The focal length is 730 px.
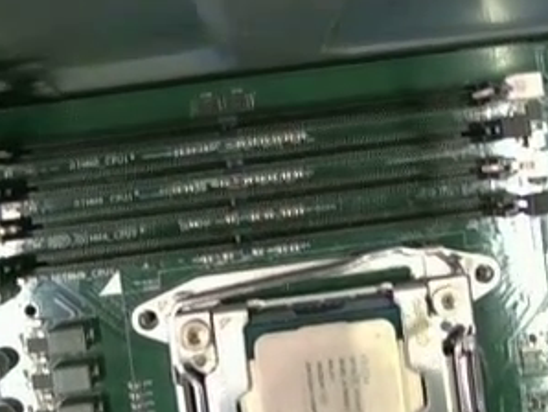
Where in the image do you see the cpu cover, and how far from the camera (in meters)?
(195, 370), 0.201 meters

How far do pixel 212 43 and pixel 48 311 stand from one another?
0.090 metres

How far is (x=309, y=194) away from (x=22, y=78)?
80 mm

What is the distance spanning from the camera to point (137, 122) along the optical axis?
0.200m

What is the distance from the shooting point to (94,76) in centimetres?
18.7

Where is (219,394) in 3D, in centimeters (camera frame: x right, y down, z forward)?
(-1.5, 5.1, 19.8)

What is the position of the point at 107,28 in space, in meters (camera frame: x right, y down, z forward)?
(-0.032, -0.035, 0.141)

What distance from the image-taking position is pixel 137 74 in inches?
7.54

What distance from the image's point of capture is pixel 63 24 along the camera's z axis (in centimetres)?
13.5

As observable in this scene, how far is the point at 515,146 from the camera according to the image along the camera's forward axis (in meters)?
0.197

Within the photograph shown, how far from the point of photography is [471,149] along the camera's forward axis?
199 mm

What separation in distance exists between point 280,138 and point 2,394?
0.104m

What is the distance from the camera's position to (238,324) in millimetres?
197

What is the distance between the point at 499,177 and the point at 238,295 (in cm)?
7.8

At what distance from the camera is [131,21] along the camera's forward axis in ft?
0.445
